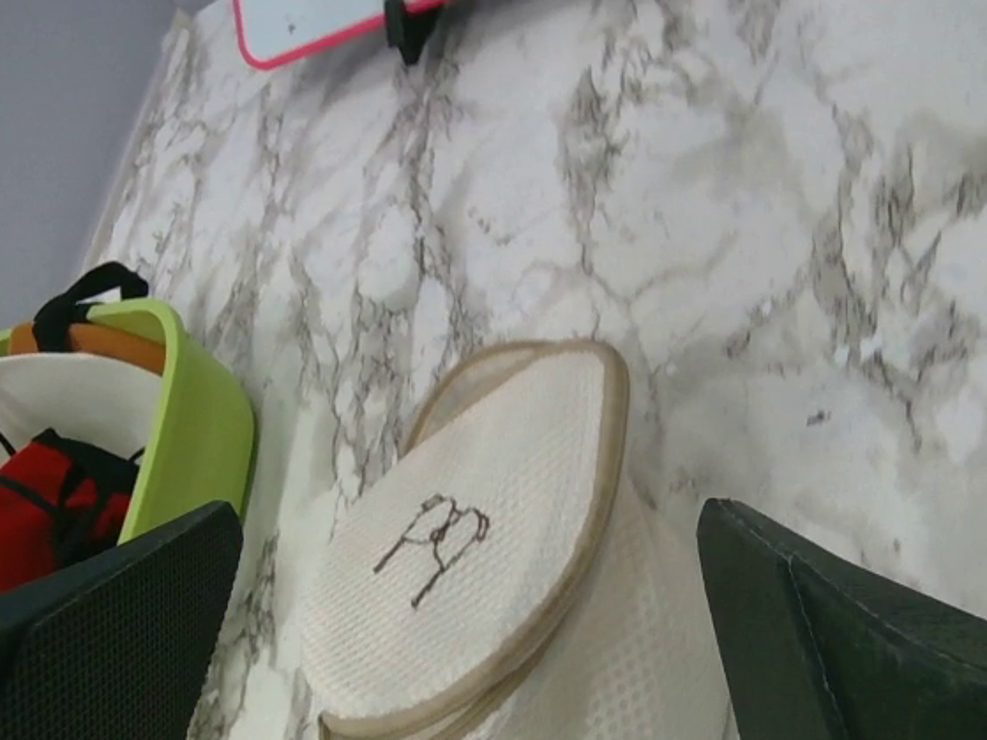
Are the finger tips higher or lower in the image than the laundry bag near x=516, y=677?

higher

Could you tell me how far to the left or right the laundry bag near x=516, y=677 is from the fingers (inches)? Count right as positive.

+0.4

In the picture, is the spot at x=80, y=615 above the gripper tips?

no

